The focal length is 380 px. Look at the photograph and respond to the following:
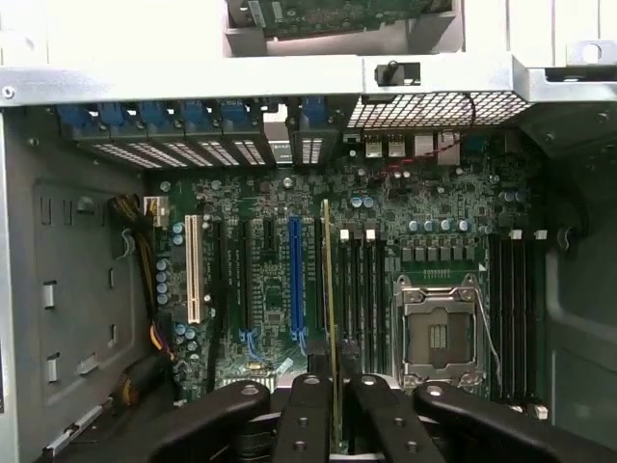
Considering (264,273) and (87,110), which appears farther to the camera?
(264,273)

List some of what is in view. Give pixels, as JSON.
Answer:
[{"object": "ram", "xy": [330, 290]}]

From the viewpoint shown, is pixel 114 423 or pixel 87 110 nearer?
pixel 87 110

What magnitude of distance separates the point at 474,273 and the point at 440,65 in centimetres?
20.3

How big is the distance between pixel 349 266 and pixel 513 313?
0.468 feet

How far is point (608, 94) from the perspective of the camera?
179mm

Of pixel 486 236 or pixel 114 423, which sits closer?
pixel 114 423

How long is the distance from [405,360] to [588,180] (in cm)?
19.2

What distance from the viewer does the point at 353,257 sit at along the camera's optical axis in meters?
0.313

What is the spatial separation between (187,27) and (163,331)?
0.839 feet

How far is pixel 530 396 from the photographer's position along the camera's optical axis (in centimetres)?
31.2

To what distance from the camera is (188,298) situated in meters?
0.299

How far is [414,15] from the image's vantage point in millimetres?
291

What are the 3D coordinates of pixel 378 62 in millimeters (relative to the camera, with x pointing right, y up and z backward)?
(31, 75, -163)

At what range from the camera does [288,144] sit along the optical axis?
23.4 cm

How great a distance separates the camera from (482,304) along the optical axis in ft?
1.031

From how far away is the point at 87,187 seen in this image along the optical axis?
0.231 metres

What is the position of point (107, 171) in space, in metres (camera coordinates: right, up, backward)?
(-0.135, 0.044, -0.254)
